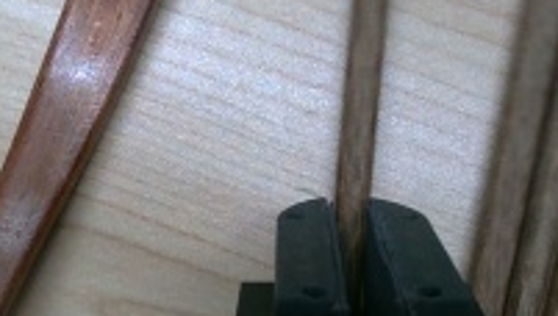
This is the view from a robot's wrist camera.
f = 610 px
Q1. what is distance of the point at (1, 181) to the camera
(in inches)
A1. about 4.3 in

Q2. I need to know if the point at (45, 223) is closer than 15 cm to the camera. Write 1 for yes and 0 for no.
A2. 1

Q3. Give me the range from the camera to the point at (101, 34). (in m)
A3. about 0.113 m

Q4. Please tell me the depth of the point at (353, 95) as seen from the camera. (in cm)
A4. about 11.5 cm

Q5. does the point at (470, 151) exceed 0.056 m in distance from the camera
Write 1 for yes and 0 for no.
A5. 1

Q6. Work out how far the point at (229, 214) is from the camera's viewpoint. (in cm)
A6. about 11.3 cm

